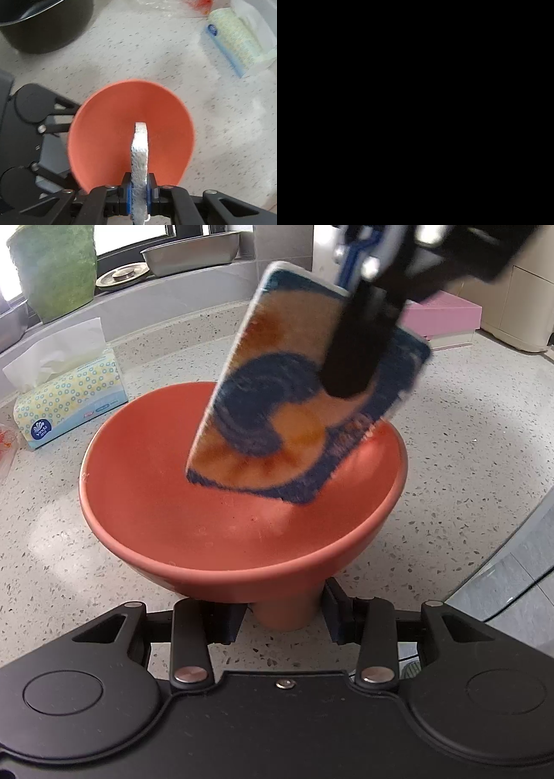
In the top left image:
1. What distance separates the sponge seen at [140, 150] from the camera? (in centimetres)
About 11.1 cm
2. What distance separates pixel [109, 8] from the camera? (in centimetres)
About 39.2 cm
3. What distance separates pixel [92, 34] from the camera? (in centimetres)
About 36.3 cm
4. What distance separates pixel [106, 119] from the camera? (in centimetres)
About 24.1 cm
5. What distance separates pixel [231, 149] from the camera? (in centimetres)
About 28.7 cm
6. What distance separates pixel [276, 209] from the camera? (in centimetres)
About 23.5 cm
